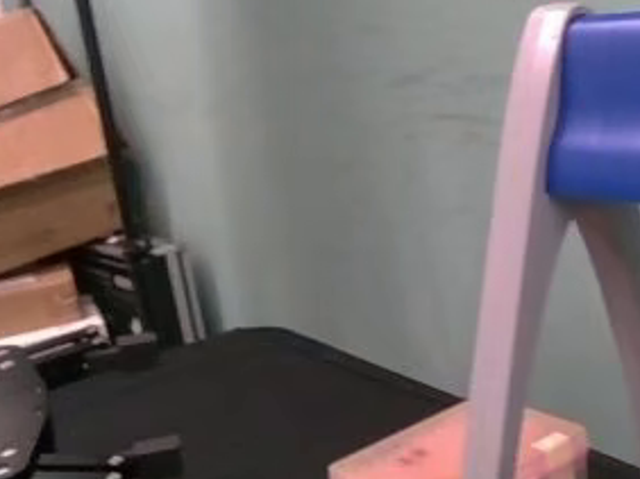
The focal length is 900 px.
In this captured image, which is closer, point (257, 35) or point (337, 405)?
point (337, 405)

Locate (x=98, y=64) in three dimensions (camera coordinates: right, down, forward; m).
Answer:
(-0.267, -0.215, 1.177)

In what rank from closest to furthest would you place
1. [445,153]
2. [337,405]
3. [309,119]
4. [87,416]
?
1. [337,405]
2. [87,416]
3. [445,153]
4. [309,119]

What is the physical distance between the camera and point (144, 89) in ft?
5.972

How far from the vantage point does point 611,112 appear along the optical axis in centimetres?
31.2

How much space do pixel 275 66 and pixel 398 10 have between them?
32.7 cm

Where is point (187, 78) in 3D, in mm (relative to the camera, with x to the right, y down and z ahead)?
(-223, -280, 1634)

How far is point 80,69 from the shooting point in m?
2.145

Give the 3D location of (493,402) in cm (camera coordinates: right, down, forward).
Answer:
(6.7, 6.4, 34.0)

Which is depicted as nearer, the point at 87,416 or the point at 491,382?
the point at 491,382

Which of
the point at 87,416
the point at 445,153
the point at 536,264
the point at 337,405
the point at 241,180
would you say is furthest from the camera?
the point at 241,180

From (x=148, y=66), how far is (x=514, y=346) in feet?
5.004

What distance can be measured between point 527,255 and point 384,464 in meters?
0.181

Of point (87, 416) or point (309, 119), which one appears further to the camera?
point (309, 119)

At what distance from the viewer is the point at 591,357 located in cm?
91.7

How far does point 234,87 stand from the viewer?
1.479 metres

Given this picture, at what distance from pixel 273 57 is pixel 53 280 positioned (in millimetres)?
708

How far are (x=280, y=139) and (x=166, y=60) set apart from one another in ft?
1.293

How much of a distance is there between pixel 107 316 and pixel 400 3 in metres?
1.077

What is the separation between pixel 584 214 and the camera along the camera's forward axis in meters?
0.358

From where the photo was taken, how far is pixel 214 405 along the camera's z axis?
2.372 ft

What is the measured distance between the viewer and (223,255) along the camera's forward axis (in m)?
1.704

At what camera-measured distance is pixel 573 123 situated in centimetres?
32.8
